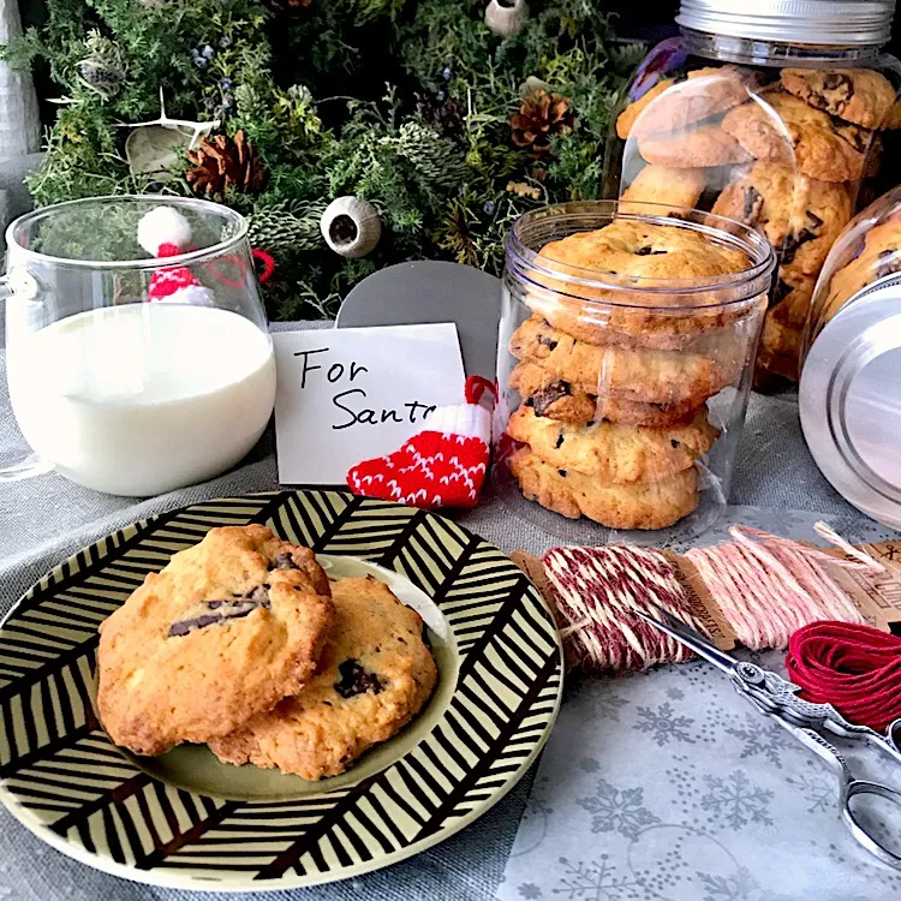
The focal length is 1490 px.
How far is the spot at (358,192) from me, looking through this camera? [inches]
24.9
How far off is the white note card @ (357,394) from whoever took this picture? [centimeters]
56.1
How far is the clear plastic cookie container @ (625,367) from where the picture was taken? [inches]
19.1
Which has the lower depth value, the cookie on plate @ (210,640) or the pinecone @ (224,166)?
cookie on plate
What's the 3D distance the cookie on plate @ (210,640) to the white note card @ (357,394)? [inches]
7.1
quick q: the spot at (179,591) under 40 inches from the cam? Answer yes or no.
Yes
